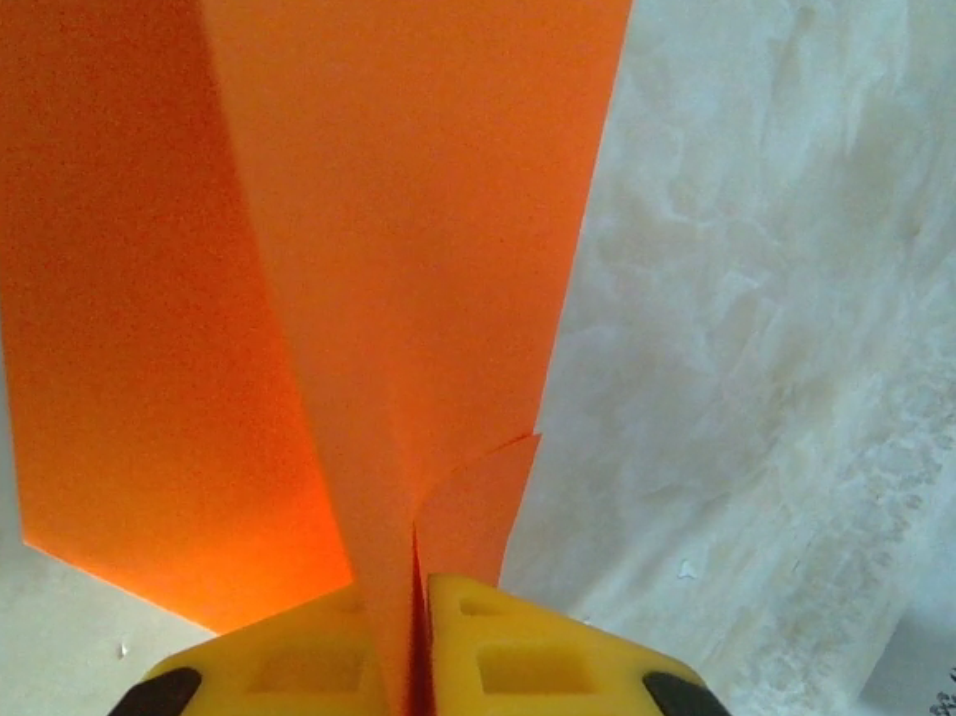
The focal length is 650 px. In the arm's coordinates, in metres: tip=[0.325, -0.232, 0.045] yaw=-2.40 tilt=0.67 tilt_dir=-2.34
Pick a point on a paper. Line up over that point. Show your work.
Paper: pixel (395, 263)
Going straight down, the gripper lands at: (328, 515)
Offset right in the picture ≈ 0.017 m
Offset up in the picture ≈ 0.042 m
Picture right, in the arm's axes = (cos(yaw), sin(yaw)) = (cos(-2.40), sin(-2.40)) = (-0.737, -0.675)
Picture up, in the arm's axes = (-sin(yaw), cos(yaw)) = (0.675, -0.737)
Move = offset right * picture right + offset up * picture up = 0.017 * (-0.737, -0.675) + 0.042 * (0.675, -0.737) = (0.016, -0.042) m
Target = tip + move = (0.325, -0.232) + (0.016, -0.042) = (0.341, -0.274) m
Length of the move = sqrt(0.016^2 + (-0.042)^2) = 0.045 m
Lined up before moving (within 0.02 m)? 0.045 >= 0.02, so no
